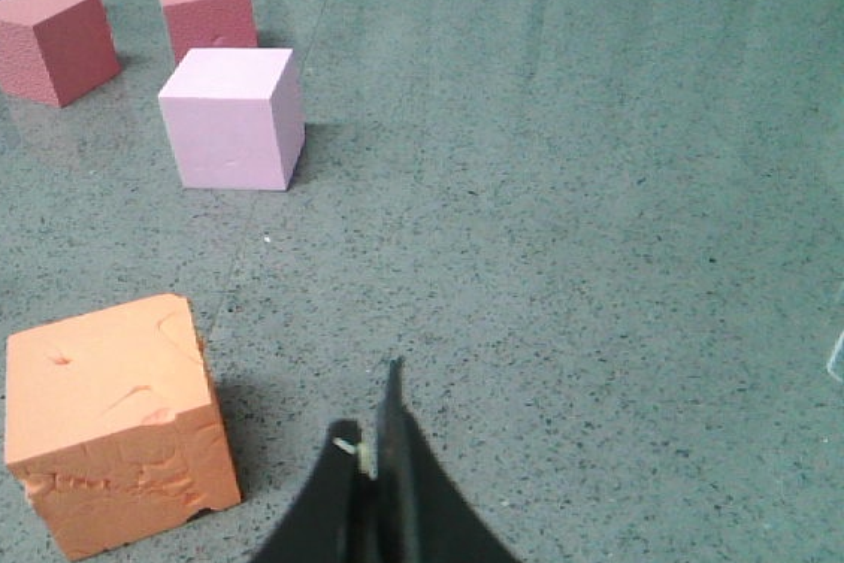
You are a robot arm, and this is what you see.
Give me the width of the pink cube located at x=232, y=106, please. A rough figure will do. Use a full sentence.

Edge to edge, the pink cube located at x=232, y=106 spans 83 mm.

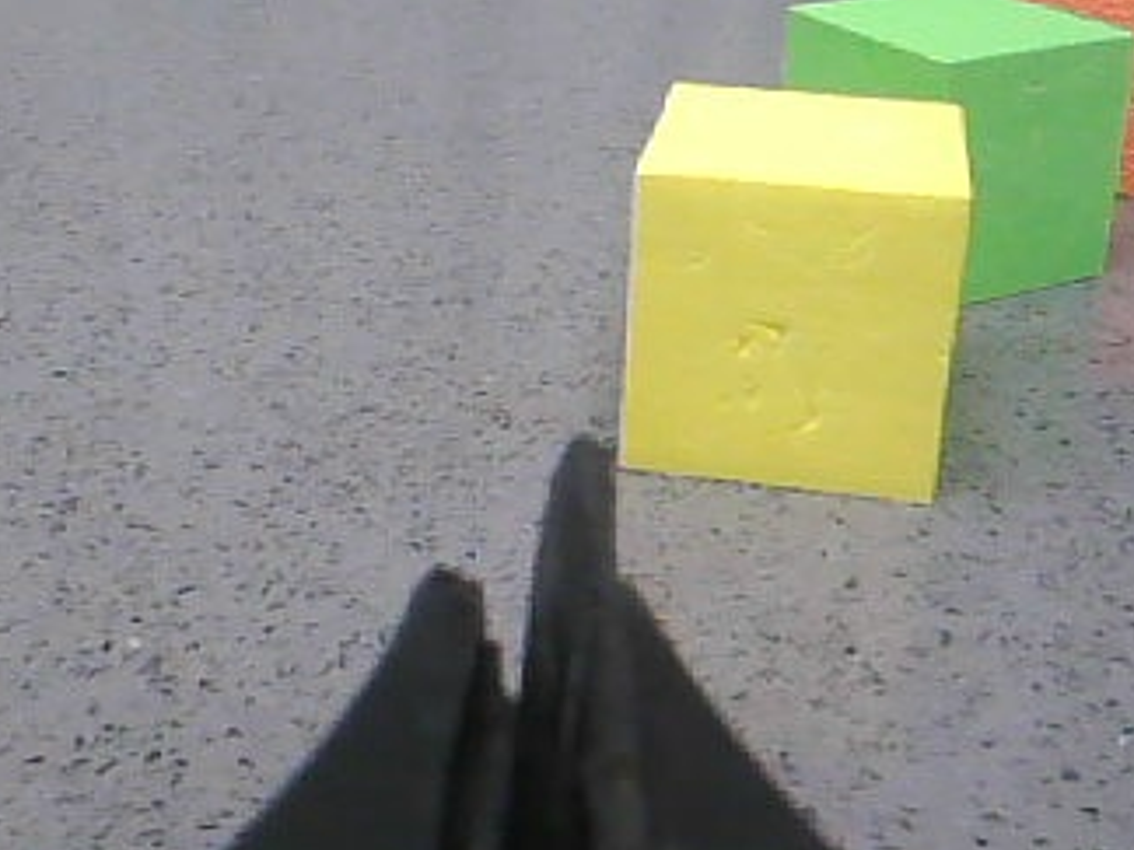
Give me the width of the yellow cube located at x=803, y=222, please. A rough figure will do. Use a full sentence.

Edge to edge, the yellow cube located at x=803, y=222 spans 59 mm.

